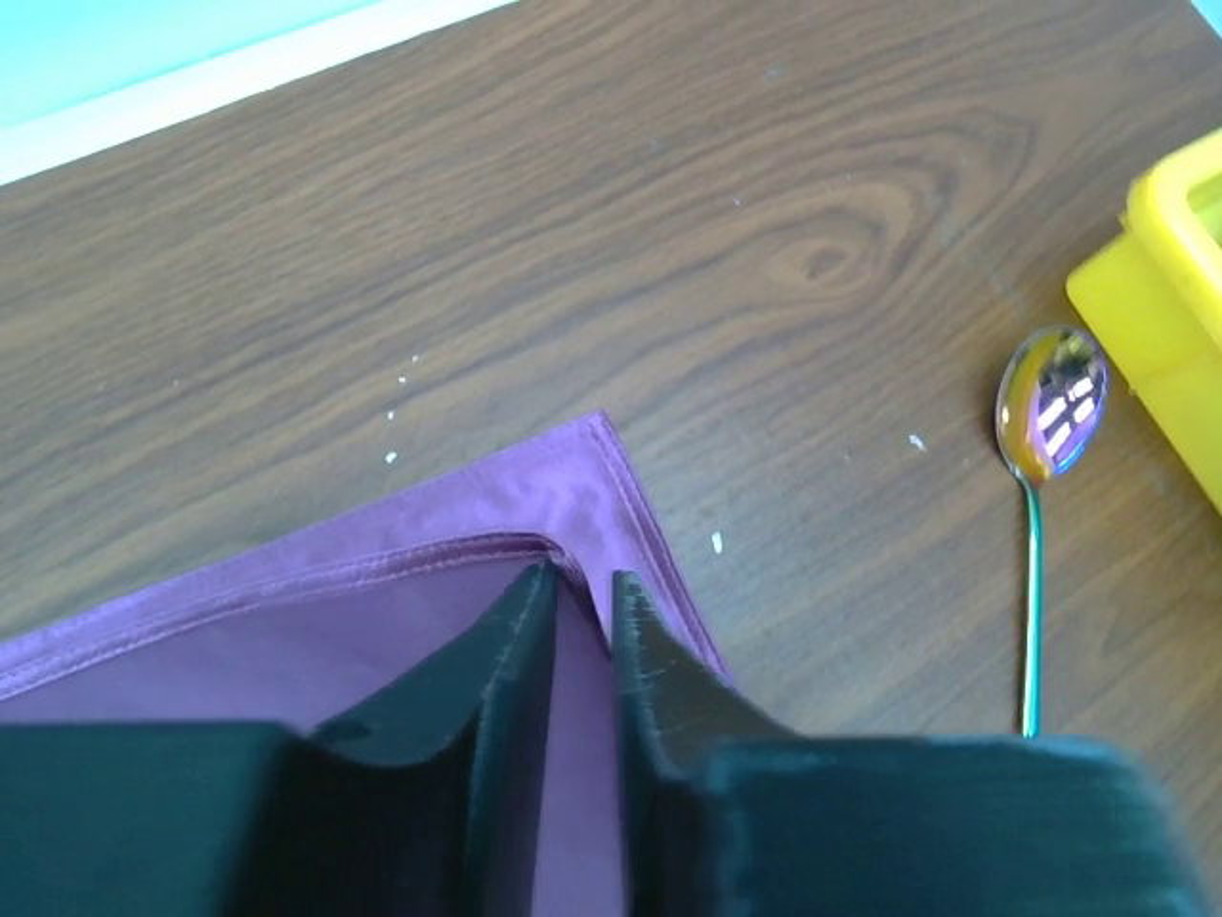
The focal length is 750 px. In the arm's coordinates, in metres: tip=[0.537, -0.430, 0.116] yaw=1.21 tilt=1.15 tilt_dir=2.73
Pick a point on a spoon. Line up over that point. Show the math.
Spoon: at (1049, 411)
Spot straight below the gripper: (557, 629)
Error right in the picture ≈ 0.170 m
Error up in the picture ≈ 0.075 m
Picture right, in the arm's axes = (cos(yaw), sin(yaw)) = (cos(1.21), sin(1.21)) = (0.353, 0.936)
Picture up, in the arm's axes = (-sin(yaw), cos(yaw)) = (-0.936, 0.353)
Move = error right × picture right + error up × picture up = 0.170 × (0.353, 0.936) + 0.075 × (-0.936, 0.353) = (-0.010, 0.186) m
New position = tip + move = (0.537, -0.430) + (-0.010, 0.186) = (0.527, -0.244) m
Length of the move = √((-0.010)² + 0.186²) = 0.186 m
Lined up before the move (within 0.02 m)? 0.186 ≥ 0.02, so no
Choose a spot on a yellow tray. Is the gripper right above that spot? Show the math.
Yellow tray: at (1165, 287)
Spot straight below the gripper: (557, 629)
Error right in the picture ≈ 0.206 m
Error up in the picture ≈ 0.115 m
Picture right, in the arm's axes = (cos(yaw), sin(yaw)) = (cos(1.21), sin(1.21)) = (0.353, 0.936)
Picture up, in the arm's axes = (-sin(yaw), cos(yaw)) = (-0.936, 0.353)
Move = error right × picture right + error up × picture up = 0.206 × (0.353, 0.936) + 0.115 × (-0.936, 0.353) = (-0.035, 0.233) m
New position = tip + move = (0.537, -0.430) + (-0.035, 0.233) = (0.502, -0.197) m
Length of the move = √((-0.035)² + 0.233²) = 0.236 m
Lined up (within 0.02 m)? 0.236 ≥ 0.02, so no
